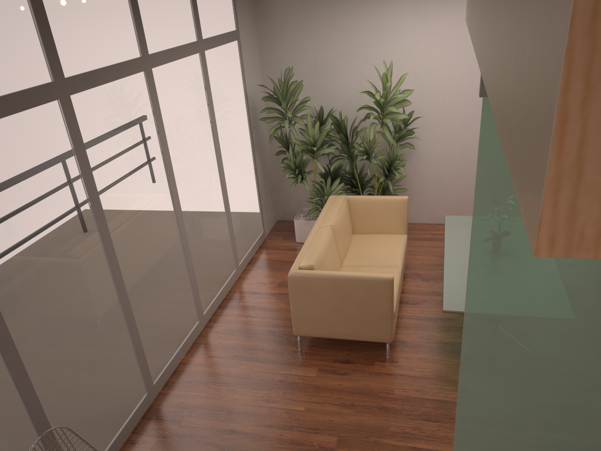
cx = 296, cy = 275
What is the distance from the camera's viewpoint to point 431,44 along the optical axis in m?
5.72

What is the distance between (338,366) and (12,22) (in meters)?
3.26

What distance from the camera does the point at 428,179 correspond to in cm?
647

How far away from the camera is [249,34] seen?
5.90m

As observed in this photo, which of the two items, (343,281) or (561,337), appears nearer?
(561,337)

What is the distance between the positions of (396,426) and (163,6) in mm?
3695

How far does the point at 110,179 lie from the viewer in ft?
11.6

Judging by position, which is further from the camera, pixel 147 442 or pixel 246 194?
pixel 246 194

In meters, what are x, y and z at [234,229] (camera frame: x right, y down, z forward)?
(-0.69, -0.51, 5.75)

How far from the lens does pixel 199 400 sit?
419 centimetres

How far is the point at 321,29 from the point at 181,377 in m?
4.18

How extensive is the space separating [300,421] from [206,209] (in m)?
2.27

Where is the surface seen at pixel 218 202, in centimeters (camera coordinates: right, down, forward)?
(-80, -75, 529)

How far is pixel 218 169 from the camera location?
525 centimetres

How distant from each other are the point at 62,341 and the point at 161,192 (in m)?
1.53

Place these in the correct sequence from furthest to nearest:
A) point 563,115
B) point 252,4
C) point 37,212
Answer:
point 252,4
point 37,212
point 563,115

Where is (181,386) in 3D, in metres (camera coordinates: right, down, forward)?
(-0.97, 0.93, 4.36)

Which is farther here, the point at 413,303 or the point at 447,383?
the point at 413,303

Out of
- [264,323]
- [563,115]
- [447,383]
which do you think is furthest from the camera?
[264,323]

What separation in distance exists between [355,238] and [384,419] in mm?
2332

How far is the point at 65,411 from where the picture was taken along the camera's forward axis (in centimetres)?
321

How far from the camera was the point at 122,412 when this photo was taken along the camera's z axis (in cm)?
382

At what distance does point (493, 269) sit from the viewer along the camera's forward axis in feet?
5.24
